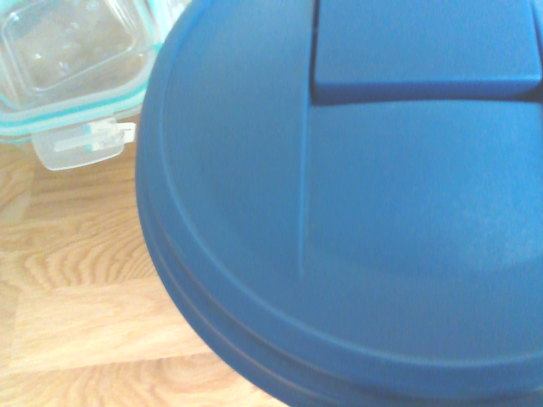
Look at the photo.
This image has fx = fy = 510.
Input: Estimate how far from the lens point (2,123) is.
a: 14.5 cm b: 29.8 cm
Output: b
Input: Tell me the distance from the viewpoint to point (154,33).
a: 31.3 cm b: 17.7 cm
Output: a
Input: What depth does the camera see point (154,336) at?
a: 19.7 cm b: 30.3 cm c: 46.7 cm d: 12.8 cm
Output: b
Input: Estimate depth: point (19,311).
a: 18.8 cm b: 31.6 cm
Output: b
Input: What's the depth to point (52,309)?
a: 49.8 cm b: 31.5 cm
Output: b
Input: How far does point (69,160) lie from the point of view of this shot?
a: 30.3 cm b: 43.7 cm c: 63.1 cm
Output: a
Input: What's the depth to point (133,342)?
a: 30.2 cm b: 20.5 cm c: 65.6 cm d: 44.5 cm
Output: a
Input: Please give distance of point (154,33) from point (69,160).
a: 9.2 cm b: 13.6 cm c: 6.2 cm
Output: a
